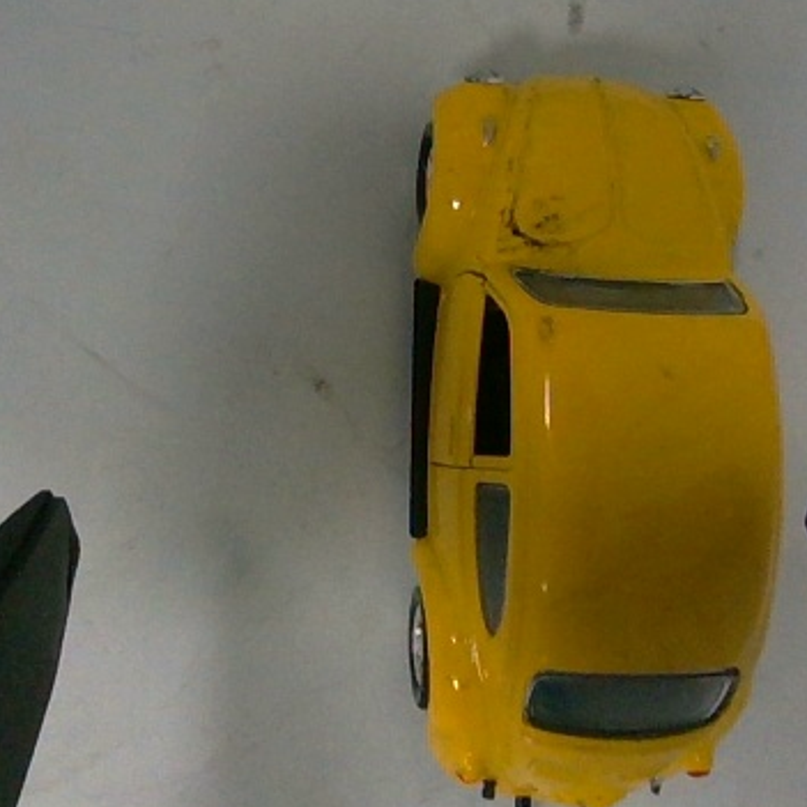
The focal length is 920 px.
How far are the pincers' tips from the yellow toy car?

Approximately 0.022 m.

